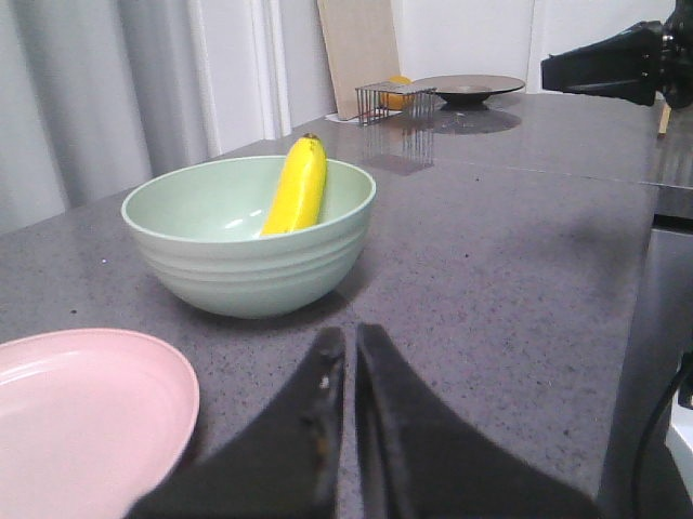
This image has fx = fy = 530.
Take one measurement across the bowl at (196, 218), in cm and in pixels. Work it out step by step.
Physical span ≈ 16.5 cm
Opposite edges: (133, 236), (365, 236)
Span in the image = 365 - 133 = 232 px
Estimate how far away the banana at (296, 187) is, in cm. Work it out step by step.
Physical span ≈ 4.0 cm
Opposite edges: (280, 182), (322, 196)
Span in the image = √((322 - 280)² + (196 - 182)²) = 44 px
Depth = focal length × physical span / span in the image = 530 × 4.0 / 44 = 48.2 cm
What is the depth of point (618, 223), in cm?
59.3
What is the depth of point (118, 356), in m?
0.362
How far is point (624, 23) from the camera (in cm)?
107.5
